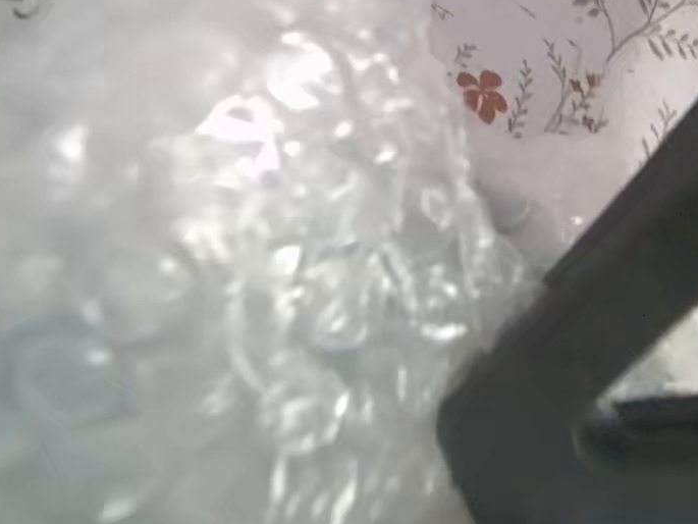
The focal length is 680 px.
Give the depth of pixel (492, 69) relative to the camera. Report lengths in centimetres.
15.8 centimeters

Ranking pixel (616, 373) and pixel (525, 136) by distance from the camera, which comes out farther?
pixel (525, 136)

How far from the camera would you say pixel (536, 129) is, in centimetres?
15.8 centimeters

What is the true 3D distance from pixel (492, 69) to pixel (525, 136), in centimetres?
1.7 centimeters

Please give distance of pixel (616, 373) from pixel (536, 129). Report lengths in centimetres.
9.8 centimeters

